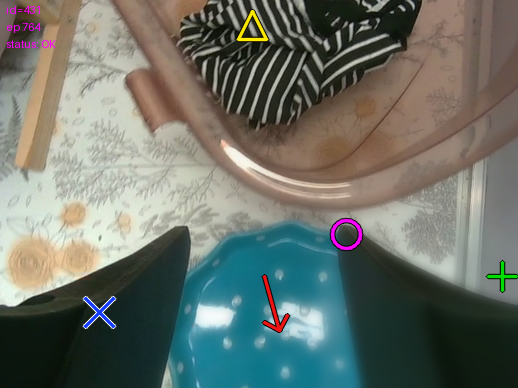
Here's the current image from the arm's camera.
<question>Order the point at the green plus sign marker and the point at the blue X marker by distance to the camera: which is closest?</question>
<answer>the point at the blue X marker</answer>
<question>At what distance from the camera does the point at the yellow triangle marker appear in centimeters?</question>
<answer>26.1 centimeters</answer>
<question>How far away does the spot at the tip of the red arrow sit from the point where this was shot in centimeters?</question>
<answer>30.2 centimeters</answer>
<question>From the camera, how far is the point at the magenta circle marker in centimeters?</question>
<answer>13.3 centimeters</answer>
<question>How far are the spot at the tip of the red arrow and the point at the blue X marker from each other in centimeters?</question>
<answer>25.2 centimeters</answer>
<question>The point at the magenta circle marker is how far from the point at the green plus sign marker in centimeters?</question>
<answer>25.8 centimeters</answer>
